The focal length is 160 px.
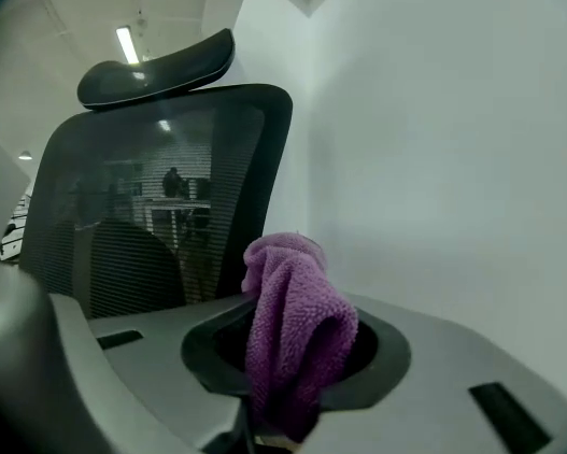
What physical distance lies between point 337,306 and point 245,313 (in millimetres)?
44

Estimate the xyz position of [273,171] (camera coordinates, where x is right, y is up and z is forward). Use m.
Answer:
(-0.013, 0.068, 0.192)

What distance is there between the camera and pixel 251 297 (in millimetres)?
87

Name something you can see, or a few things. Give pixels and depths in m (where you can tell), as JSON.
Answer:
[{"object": "cloth", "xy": [294, 330], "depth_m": 0.065}, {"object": "white wall", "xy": [476, 158]}, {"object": "ceiling light", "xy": [127, 46]}, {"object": "mesh backrest", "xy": [154, 212]}]

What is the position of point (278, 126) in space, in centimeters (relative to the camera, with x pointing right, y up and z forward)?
(-1.0, 13.7, 19.9)

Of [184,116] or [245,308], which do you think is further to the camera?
[184,116]

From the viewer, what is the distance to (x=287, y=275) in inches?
3.25

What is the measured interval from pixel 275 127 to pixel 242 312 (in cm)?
21.7

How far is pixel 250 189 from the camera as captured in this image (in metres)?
0.191

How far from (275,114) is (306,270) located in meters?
0.221

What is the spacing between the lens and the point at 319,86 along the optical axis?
27.3cm

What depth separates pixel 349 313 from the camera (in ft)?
0.211

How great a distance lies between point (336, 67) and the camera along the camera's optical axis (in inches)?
8.68

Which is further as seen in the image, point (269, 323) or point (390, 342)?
point (269, 323)

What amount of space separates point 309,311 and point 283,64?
1.481 ft

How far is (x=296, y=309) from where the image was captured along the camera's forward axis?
68 mm

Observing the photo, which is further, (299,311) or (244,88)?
(244,88)

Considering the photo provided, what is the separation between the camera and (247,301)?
0.272ft
